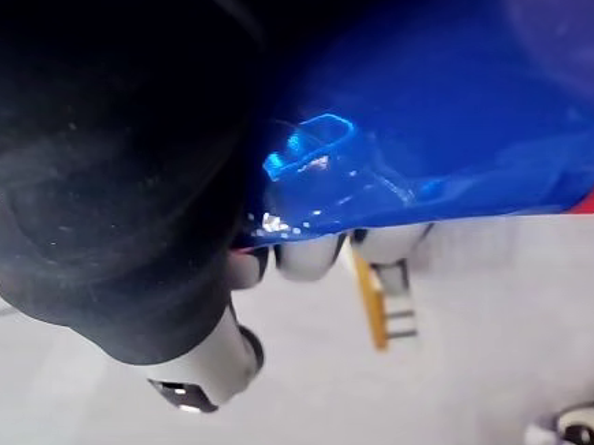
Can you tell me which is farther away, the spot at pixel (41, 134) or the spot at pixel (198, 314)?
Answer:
spot at pixel (198, 314)
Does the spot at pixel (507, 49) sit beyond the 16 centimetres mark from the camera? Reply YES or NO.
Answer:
NO.
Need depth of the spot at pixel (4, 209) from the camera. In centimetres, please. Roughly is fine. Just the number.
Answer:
6
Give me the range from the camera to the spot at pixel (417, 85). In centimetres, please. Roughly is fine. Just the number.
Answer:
7
